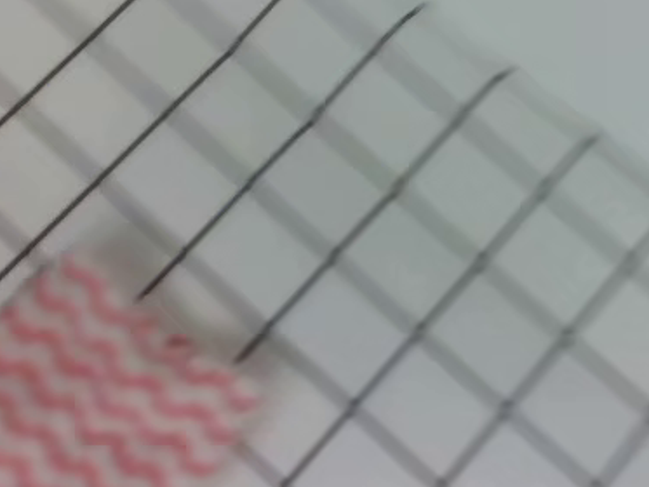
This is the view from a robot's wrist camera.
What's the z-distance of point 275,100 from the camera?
Roughly 467mm.

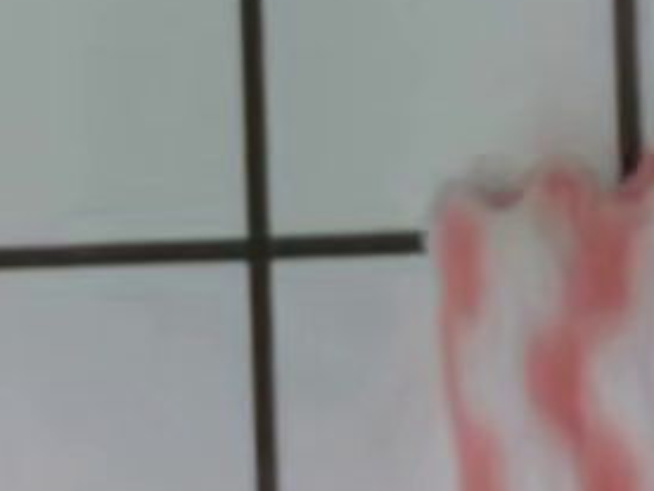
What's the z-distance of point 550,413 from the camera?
Roughly 150mm.

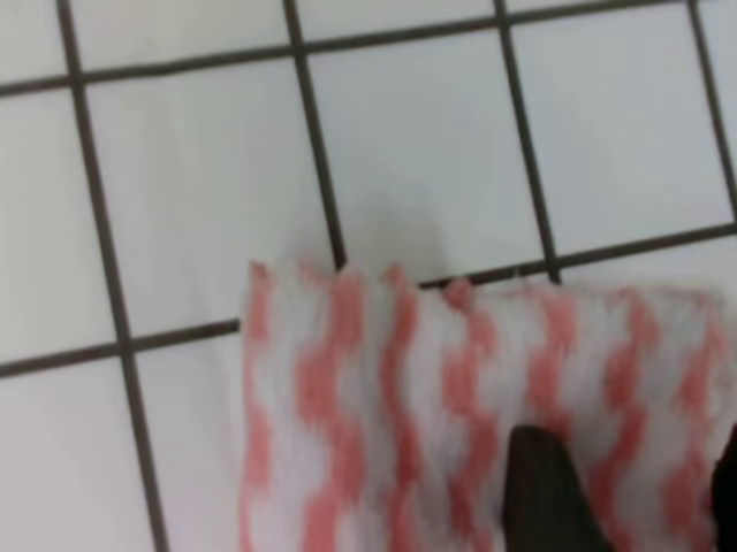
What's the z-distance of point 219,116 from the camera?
Roughly 131mm.

